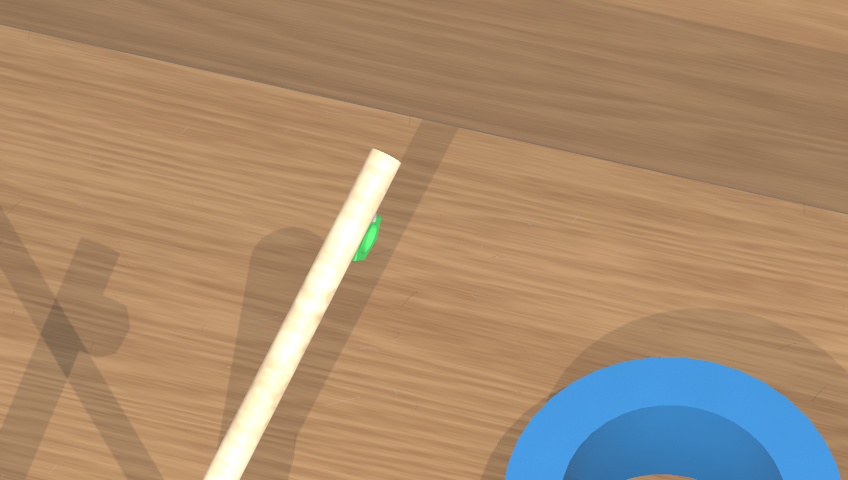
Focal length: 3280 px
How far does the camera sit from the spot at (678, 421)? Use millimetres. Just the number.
1124
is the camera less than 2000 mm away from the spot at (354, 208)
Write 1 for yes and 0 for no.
1
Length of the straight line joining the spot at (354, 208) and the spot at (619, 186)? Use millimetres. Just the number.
382
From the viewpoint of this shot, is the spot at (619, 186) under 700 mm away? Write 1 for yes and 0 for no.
0
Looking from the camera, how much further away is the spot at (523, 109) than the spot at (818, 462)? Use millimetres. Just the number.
472
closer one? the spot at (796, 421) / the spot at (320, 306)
spot at (320, 306)
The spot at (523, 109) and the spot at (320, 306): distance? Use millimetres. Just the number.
732
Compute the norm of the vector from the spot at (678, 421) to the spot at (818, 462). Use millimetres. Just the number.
52
